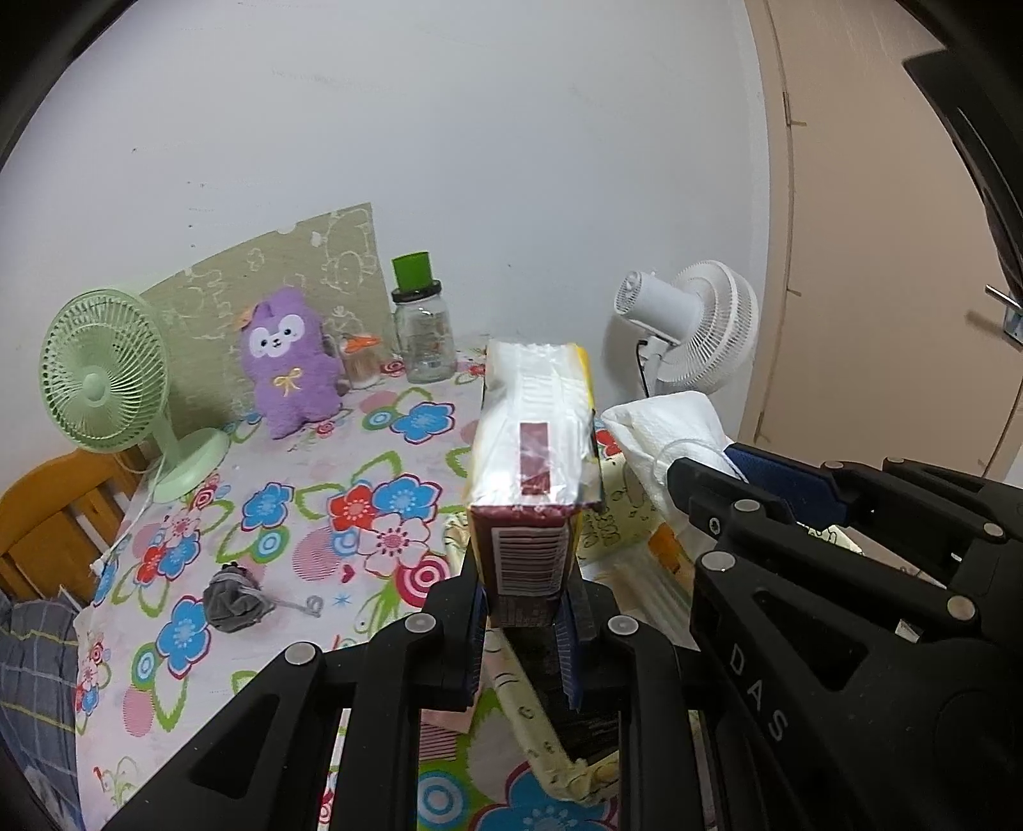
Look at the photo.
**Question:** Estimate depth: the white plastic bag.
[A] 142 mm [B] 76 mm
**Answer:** A

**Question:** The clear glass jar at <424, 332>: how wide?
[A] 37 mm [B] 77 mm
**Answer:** B

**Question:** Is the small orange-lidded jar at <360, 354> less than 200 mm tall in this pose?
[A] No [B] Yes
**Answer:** B

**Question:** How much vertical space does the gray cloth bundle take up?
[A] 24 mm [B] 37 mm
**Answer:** B

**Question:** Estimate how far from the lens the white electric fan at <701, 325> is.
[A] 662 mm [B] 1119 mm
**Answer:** A

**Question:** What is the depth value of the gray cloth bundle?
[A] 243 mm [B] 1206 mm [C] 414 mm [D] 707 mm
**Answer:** A

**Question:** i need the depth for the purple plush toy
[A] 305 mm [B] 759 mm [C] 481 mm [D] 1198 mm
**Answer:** C

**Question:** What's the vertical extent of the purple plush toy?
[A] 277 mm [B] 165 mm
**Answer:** B

